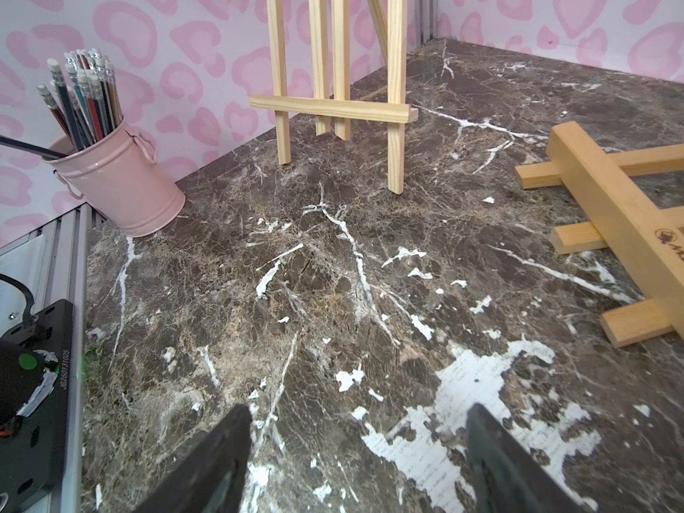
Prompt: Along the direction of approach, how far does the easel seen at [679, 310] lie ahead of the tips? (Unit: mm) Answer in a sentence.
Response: The axial distance from the jaws to the easel seen at [679, 310] is 79 millimetres.

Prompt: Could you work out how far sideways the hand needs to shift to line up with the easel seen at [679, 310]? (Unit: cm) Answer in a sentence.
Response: The lateral offset of the easel seen at [679, 310] from the gripper fingertips is 19.1 centimetres right.

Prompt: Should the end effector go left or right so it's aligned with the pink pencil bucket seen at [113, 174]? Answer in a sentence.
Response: The pink pencil bucket seen at [113, 174] lies to the gripper's left.

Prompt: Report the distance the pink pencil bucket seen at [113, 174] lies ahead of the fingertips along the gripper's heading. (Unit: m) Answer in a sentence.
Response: The axial distance from the jaws to the pink pencil bucket seen at [113, 174] is 0.272 metres.

